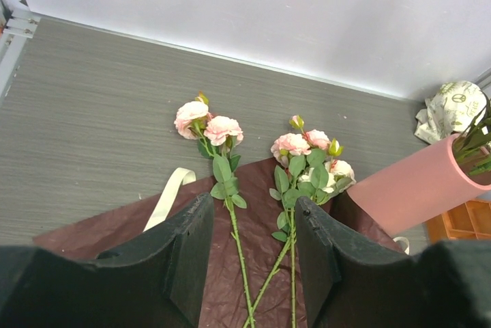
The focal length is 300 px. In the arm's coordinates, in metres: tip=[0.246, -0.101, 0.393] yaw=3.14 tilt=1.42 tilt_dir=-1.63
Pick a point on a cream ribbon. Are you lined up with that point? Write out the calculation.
Cream ribbon: at (182, 177)
Where the gripper would land if it went straight down: (172, 294)
Error right in the picture ≈ -0.011 m, after correcting for the viewing angle (in raw pixels, the point is right of the landing spot)
Error up in the picture ≈ 0.190 m
Picture right, in the arm's axes = (cos(yaw), sin(yaw)) = (cos(3.14), sin(3.14)) = (-1.000, 0.002)
Picture up, in the arm's axes = (-sin(yaw), cos(yaw)) = (-0.002, -1.000)
Move = error right × picture right + error up × picture up = -0.011 × (-1.000, 0.002) + 0.190 × (-0.002, -1.000) = (0.011, -0.190) m
Target = tip + move = (0.246, -0.101) + (0.011, -0.190) = (0.257, -0.291) m
Distance to move = √(0.011² + (-0.190)²) = 0.190 m
Lined up (within 0.02 m)? 0.190 ≥ 0.02, so no
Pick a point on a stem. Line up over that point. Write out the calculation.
Stem: at (228, 199)
Where the gripper would land if it went straight down: (172, 294)
Error right in the picture ≈ 0.073 m
Error up in the picture ≈ 0.156 m
Picture right, in the arm's axes = (cos(yaw), sin(yaw)) = (cos(3.14), sin(3.14)) = (-1.000, 0.002)
Picture up, in the arm's axes = (-sin(yaw), cos(yaw)) = (-0.002, -1.000)
Move = error right × picture right + error up × picture up = 0.073 × (-1.000, 0.002) + 0.156 × (-0.002, -1.000) = (-0.073, -0.156) m
Target = tip + move = (0.246, -0.101) + (-0.073, -0.156) = (0.173, -0.257) m
Distance to move = √((-0.073)² + (-0.156)²) = 0.172 m
Already lined up (within 0.02 m)? 0.172 ≥ 0.02, so no
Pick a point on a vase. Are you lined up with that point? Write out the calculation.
Vase: at (423, 186)
Where the gripper would land if it went straight down: (172, 294)
Error right in the picture ≈ 0.313 m
Error up in the picture ≈ 0.132 m
Picture right, in the arm's axes = (cos(yaw), sin(yaw)) = (cos(3.14), sin(3.14)) = (-1.000, 0.002)
Picture up, in the arm's axes = (-sin(yaw), cos(yaw)) = (-0.002, -1.000)
Move = error right × picture right + error up × picture up = 0.313 × (-1.000, 0.002) + 0.132 × (-0.002, -1.000) = (-0.313, -0.131) m
Target = tip + move = (0.246, -0.101) + (-0.313, -0.131) = (-0.067, -0.232) m
Distance to move = √((-0.313)² + (-0.131)²) = 0.339 m
Lined up (within 0.02 m)? 0.339 ≥ 0.02, so no
